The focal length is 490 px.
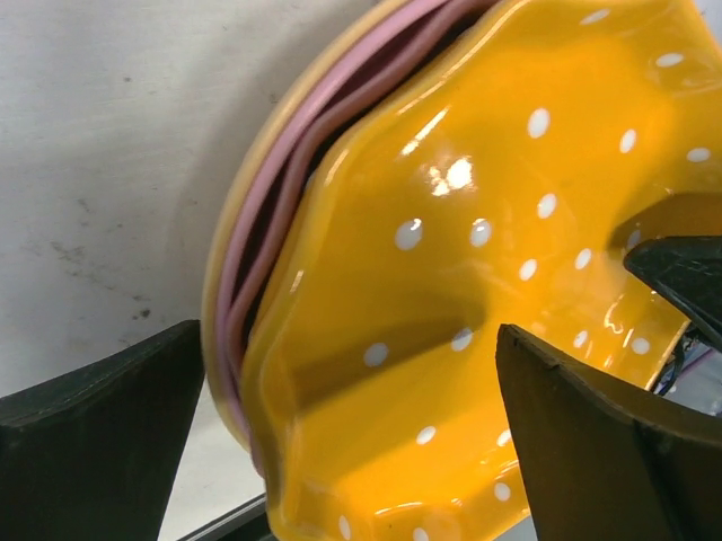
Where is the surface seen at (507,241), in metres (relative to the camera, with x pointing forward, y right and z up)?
(0.147, 0.044, 0.009)

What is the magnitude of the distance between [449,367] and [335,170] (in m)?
0.08

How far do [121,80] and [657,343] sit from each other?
220mm

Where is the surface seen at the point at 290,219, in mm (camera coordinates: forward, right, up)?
(111, -16, 12)

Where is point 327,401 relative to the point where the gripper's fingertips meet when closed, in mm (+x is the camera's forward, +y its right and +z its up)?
(-14, -6, -18)

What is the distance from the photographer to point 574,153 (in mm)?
148

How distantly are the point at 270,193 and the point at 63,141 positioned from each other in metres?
0.05

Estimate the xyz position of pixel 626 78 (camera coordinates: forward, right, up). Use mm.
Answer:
(142, 78, 56)

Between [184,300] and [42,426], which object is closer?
[42,426]

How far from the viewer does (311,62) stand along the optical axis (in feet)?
0.45

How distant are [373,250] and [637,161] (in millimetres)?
107

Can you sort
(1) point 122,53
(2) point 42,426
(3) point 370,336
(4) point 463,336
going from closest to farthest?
(2) point 42,426 → (1) point 122,53 → (3) point 370,336 → (4) point 463,336

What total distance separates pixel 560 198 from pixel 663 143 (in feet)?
0.16

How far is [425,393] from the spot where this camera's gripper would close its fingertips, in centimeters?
3.3

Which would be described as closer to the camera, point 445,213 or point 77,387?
point 77,387

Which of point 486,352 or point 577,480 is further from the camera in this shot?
point 486,352

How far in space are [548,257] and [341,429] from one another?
0.09 m

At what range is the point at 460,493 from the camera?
0.19 meters

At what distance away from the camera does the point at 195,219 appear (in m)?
0.14

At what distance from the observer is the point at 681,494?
0.195ft

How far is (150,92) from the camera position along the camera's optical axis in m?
0.12

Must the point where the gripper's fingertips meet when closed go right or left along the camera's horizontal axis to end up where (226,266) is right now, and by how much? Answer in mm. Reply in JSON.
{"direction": "left", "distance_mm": 28}

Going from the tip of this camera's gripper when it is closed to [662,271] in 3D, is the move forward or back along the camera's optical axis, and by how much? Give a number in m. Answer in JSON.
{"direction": "forward", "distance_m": 0.019}

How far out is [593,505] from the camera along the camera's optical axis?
83 millimetres

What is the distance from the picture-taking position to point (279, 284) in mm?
111

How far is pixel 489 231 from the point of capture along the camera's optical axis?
142 mm

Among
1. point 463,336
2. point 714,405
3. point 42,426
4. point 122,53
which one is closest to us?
point 42,426
